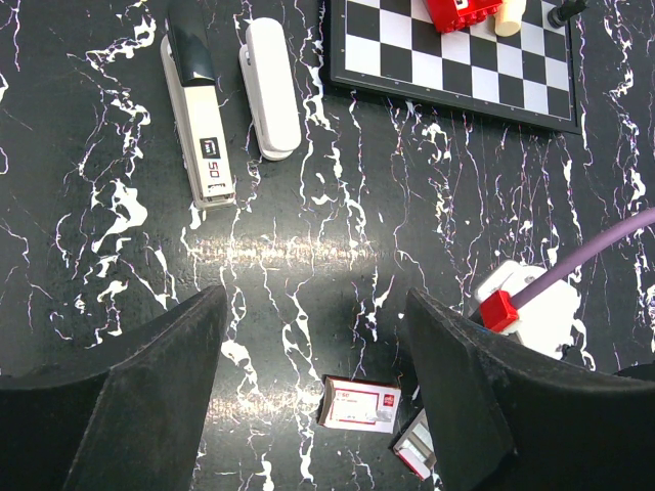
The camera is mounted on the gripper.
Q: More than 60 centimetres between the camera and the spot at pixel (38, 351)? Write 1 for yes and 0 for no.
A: 0
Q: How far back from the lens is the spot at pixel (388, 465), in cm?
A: about 35.9 centimetres
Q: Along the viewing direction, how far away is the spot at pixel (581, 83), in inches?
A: about 20.0 inches
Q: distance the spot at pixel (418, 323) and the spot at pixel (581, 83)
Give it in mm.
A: about 540 millimetres
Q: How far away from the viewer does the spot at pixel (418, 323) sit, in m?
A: about 0.129 metres
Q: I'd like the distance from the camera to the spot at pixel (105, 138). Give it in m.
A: about 0.312 metres
